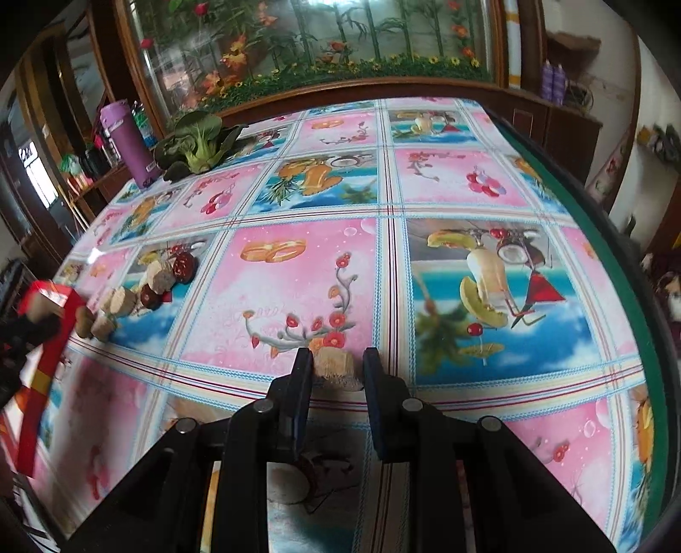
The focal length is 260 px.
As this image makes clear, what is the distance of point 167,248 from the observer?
0.758 ft

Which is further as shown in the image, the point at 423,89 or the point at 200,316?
the point at 423,89

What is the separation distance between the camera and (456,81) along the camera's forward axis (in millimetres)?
802

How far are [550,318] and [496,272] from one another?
4.8 cm

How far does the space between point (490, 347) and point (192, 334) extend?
0.18m

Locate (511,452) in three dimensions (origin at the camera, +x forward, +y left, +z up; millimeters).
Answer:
(50, -49, -46)

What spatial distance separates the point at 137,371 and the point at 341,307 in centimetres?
15.7

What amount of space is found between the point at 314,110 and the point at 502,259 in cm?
43.9

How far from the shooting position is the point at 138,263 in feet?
0.75

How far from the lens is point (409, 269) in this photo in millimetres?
162

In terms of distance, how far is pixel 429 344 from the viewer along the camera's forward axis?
12.8cm

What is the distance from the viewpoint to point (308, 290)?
16.5 cm

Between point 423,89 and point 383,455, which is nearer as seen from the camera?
point 383,455

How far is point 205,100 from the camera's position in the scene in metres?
0.95

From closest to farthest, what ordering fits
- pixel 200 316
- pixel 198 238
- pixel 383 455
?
pixel 383 455 → pixel 200 316 → pixel 198 238

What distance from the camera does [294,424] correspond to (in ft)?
0.24

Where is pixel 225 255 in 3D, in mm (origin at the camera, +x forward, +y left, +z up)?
(202, 92, 27)

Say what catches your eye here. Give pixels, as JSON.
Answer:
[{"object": "red box", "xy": [47, 362]}]
